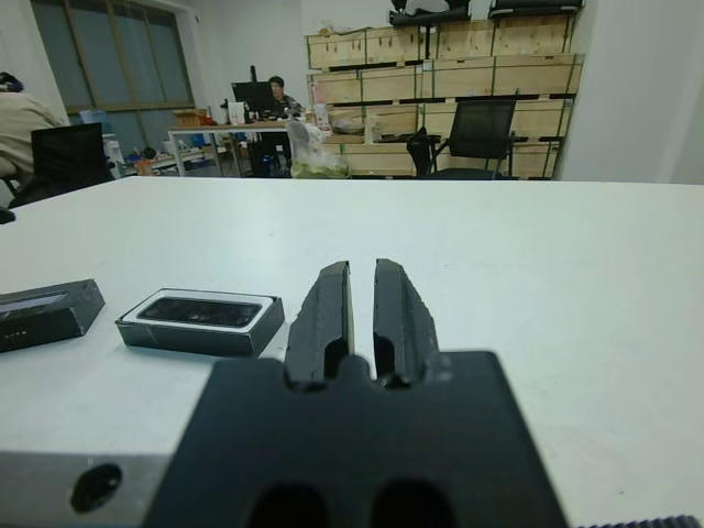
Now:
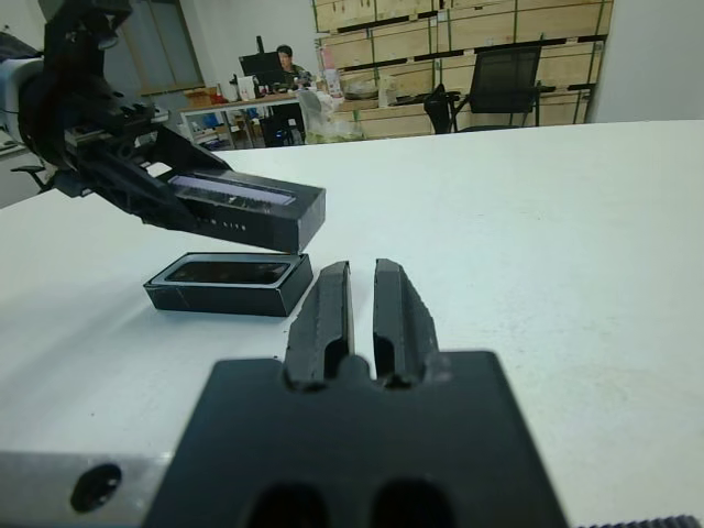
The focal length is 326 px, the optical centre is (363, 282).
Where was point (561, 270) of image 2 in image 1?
[512, 326]
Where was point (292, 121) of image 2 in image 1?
[279, 147]
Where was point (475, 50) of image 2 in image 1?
[456, 98]
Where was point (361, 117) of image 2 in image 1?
[347, 150]
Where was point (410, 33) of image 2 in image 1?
[397, 78]
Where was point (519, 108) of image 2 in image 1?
[494, 154]
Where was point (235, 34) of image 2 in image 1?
[230, 62]
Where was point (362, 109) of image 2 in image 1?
[348, 143]
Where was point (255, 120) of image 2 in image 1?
[243, 143]
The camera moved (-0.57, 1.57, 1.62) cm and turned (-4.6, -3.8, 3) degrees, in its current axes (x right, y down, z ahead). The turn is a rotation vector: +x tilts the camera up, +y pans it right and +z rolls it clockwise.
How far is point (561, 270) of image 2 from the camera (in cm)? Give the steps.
In image 1: (512, 326)
Lens distortion: small
Corrected for the turn = (512, 326) rotated by (4.6, 3.8, -3) degrees = (539, 292)
Shift in x = 539 - 561 = -22 px
Pixels from centre = 539 - 363 = 176 px
Depth = (focal length × move right - pixels from centre × move ahead) / shift = (326 × (-0.57) - 176 × 1.62) / (-22) = (-185.82 - 285.12) / (-22) = -470.94 / (-22) = 21.4 cm
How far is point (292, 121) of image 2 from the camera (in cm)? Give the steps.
In image 1: (279, 147)
Lens distortion: small
Corrected for the turn = (279, 147) rotated by (4.6, 3.8, -3) degrees = (291, 122)
Shift in x = 291 - 292 = -1 px, too small to triangulate
Estimated depth ≈ 364.4 cm
